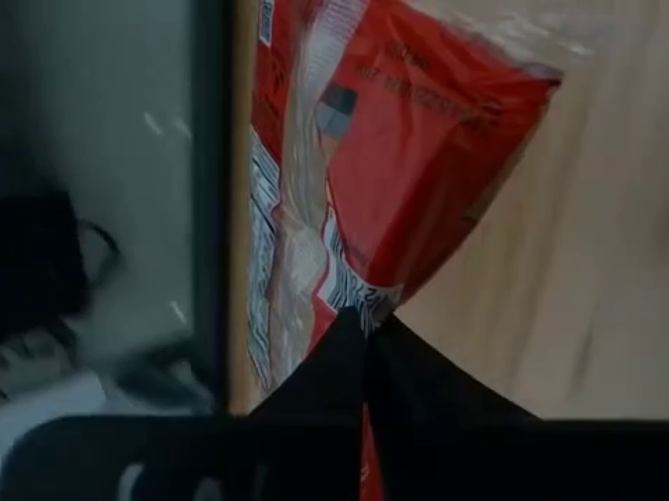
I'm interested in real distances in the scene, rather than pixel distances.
Please estimate how far the spot at pixel (623, 238) lies from the spot at pixel (471, 134).

12.1 centimetres.

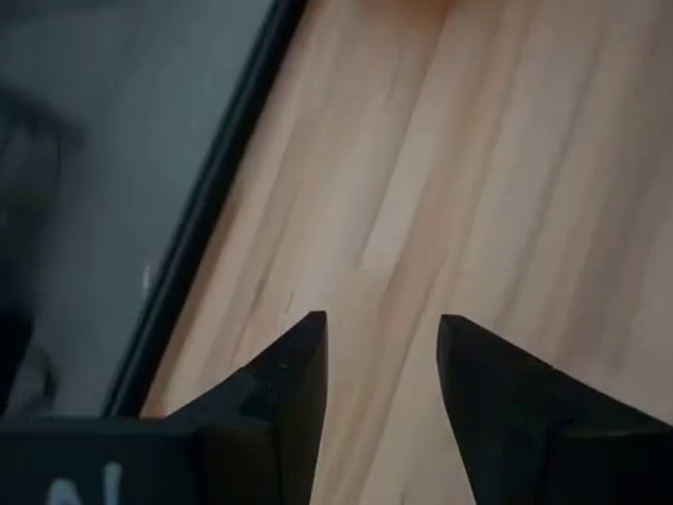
Please estimate how far the spot at pixel (267, 279) lies from the spot at pixel (299, 243).

3.3 centimetres.

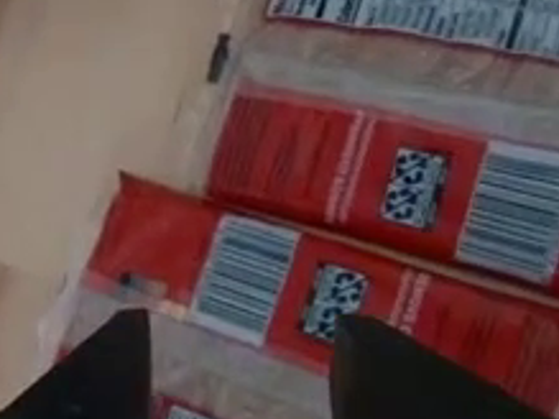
Please estimate how far the spot at pixel (511, 282) lies from the spot at pixel (384, 261).

3.8 centimetres.

